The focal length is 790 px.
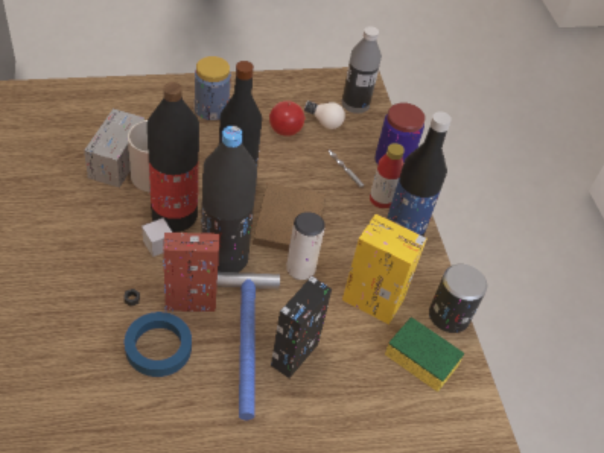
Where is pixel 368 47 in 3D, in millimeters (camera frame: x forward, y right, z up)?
(1618, 135, 363)

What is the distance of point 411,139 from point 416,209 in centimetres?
19.7

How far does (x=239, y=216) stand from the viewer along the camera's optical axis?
4.259 feet

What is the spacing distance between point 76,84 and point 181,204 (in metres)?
0.478

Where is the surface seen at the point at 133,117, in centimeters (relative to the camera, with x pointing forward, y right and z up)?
(153.9, -33.1, 21.4)

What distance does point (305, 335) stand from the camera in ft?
4.033

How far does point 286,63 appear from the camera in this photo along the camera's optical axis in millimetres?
2855

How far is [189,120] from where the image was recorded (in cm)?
129.3

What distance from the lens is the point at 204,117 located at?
1659 mm

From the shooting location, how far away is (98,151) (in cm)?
147.1

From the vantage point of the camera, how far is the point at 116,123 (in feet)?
4.996

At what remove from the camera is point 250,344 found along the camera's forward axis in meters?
1.303

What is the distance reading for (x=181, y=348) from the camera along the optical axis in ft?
4.208

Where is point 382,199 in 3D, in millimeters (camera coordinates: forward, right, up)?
(1544, 156, 52)

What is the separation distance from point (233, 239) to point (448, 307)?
378 mm
